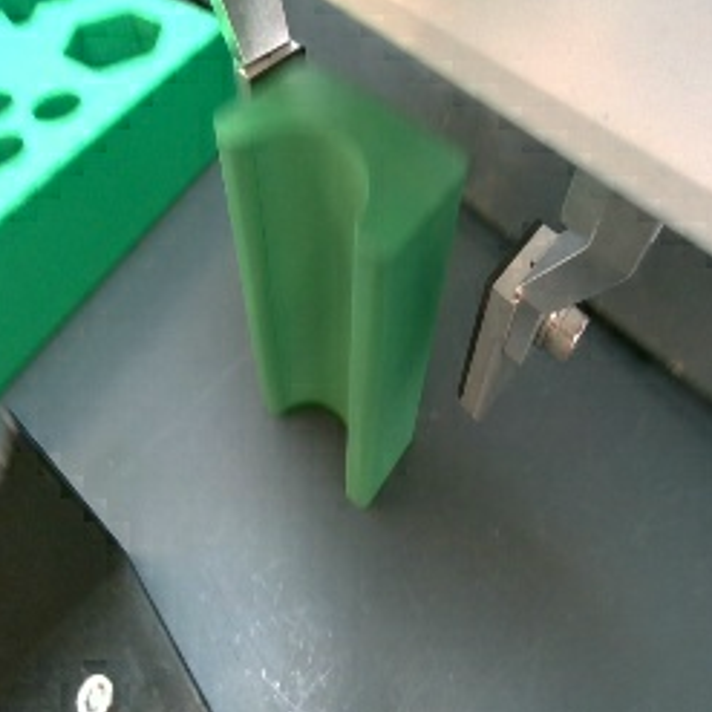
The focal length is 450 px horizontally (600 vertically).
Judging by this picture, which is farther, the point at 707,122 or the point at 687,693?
the point at 687,693

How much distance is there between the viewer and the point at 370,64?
281mm

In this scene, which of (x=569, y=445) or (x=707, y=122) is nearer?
(x=707, y=122)

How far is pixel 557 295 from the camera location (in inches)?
3.96

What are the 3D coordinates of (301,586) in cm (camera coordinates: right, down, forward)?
(-2.0, 6.3, 16.1)

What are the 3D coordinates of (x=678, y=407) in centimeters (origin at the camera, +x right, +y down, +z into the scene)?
(14.5, 1.7, 20.1)

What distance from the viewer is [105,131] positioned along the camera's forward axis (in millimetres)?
204

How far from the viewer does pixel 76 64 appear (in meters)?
0.226

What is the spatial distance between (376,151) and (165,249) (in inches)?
6.49

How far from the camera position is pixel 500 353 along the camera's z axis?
0.387 feet

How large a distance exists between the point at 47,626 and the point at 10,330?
0.101m

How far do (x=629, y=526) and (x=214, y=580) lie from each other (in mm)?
159

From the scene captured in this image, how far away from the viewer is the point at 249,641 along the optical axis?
0.153m

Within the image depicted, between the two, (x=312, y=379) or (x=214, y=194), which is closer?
(x=312, y=379)

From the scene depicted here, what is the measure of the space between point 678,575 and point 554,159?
0.488ft

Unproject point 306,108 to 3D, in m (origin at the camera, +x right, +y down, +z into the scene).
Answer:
(-0.013, -0.050, 0.121)

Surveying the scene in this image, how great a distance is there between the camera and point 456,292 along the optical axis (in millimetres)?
230

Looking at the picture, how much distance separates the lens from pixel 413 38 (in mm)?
81

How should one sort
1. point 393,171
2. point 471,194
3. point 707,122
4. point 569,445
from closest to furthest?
point 707,122, point 393,171, point 569,445, point 471,194

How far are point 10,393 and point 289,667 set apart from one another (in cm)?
15.3

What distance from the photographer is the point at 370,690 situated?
0.147 m

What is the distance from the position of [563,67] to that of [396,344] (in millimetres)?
67

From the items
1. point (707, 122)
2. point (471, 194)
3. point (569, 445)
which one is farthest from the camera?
point (471, 194)
